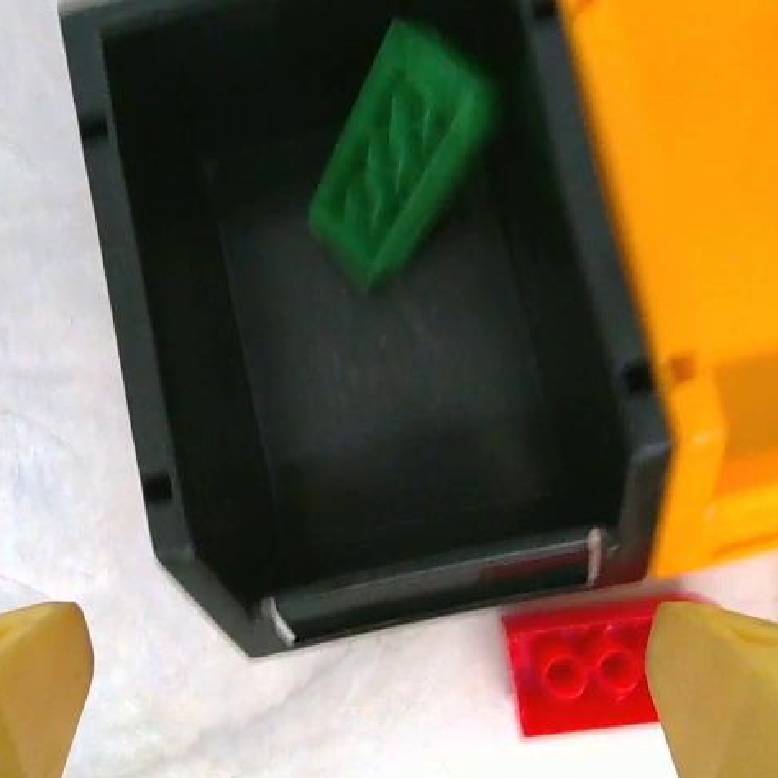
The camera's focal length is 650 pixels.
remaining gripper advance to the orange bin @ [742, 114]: 17 centimetres
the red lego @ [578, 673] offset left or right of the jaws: Right by 7 centimetres
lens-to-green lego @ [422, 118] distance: 19 centimetres
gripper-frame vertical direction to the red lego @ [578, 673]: Down
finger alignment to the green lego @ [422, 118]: Right by 2 centimetres, up by 6 centimetres
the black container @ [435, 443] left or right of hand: Right
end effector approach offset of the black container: 12 centimetres
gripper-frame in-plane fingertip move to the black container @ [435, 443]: Right by 2 centimetres, down by 4 centimetres
